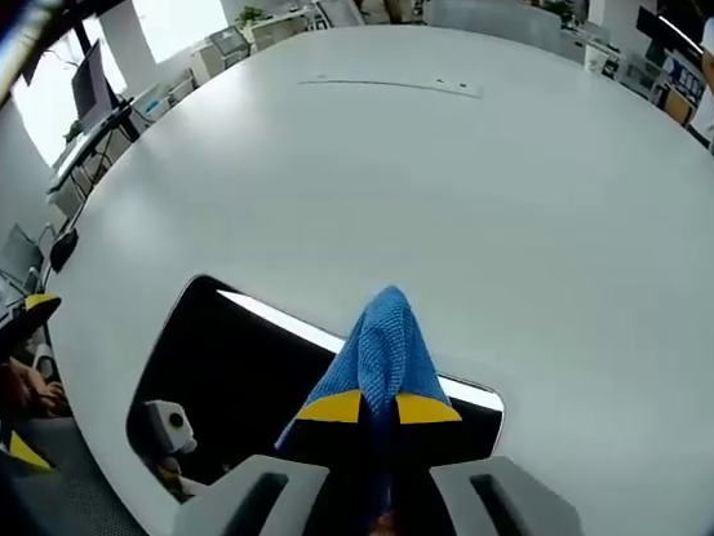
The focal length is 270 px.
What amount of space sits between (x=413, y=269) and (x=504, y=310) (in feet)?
0.202

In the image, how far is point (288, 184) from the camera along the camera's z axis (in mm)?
227

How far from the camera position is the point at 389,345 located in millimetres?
103

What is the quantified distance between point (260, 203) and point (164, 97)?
453.0 centimetres

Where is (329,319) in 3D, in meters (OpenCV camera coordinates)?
(-0.016, 0.030, 0.155)

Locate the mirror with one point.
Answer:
(227, 371)

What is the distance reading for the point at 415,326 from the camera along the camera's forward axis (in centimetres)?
11.3

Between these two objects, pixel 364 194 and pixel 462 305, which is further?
pixel 364 194

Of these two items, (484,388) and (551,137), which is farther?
(551,137)

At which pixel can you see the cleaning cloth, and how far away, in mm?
(385,351), 102 mm

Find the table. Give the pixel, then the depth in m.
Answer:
(452, 176), 0.205 m

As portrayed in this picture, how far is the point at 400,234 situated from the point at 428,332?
0.070 meters

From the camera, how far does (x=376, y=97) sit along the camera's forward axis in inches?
11.87

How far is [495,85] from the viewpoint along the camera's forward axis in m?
0.306

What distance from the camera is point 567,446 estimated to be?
0.302 ft

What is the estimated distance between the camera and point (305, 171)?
0.232m

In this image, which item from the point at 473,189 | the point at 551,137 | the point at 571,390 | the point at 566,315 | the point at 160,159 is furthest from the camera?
the point at 160,159

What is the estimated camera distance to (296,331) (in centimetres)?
15.2

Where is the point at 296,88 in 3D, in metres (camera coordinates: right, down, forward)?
(-0.101, -0.293, 0.365)

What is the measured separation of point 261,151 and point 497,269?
0.259m
